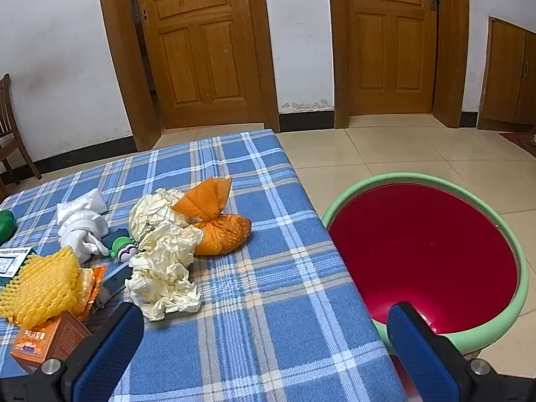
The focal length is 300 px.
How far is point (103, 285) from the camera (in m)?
0.226
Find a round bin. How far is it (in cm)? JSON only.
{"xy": [416, 238], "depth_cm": 39.5}
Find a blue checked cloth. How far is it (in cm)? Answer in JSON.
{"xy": [267, 399], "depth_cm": 15.7}
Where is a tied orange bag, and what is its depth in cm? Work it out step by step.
Position in the image: (227, 231)
Edges: (198, 185), (229, 252)
Apparent size = sqrt((229 - 198)**2 + (252 - 185)**2) = 74 px
Physical size ~ 6.4 cm
Depth = focal length * physical size / apparent size = 300 * 6.4 / 74 = 25.9 cm
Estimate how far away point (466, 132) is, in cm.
169.6
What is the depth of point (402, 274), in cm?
44.4
